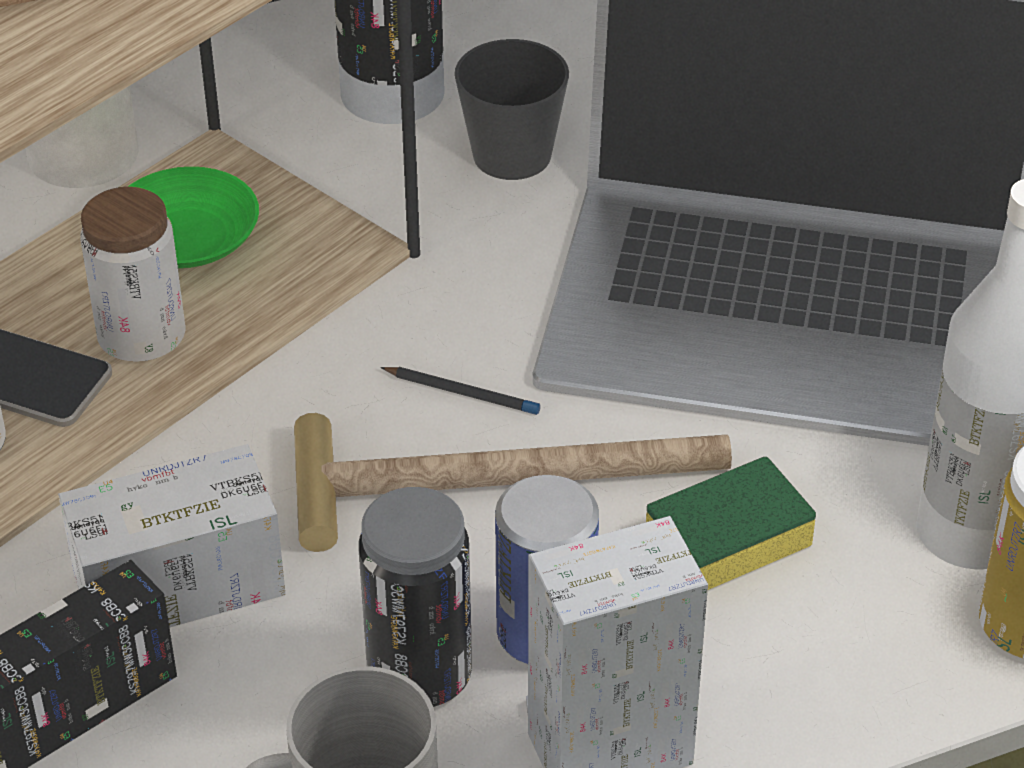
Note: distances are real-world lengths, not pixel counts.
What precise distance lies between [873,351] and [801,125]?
0.638ft

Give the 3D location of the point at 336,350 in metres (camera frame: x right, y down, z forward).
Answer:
(-0.132, -0.025, 1.797)

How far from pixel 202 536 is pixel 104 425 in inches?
8.29

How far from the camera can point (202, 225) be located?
1884 mm

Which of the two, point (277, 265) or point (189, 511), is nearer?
point (189, 511)

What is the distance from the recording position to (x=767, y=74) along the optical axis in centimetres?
183.0

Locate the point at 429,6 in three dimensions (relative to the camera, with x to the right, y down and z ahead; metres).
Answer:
(-0.067, -0.305, 1.933)

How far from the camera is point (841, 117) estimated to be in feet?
6.027

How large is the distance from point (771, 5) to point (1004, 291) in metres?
0.395

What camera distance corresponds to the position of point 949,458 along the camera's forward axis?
1.583 metres

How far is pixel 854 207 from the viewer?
1.878m

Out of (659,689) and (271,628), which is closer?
(659,689)

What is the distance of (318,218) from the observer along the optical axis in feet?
6.221

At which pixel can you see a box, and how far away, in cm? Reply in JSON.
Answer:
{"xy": [183, 533], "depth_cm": 155.3}

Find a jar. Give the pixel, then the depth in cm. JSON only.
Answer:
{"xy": [417, 590], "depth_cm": 146.5}

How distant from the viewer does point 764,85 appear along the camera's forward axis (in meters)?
1.835

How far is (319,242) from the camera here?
1875 mm

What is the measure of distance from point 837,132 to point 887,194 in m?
0.066

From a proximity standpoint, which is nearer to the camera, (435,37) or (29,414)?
(29,414)
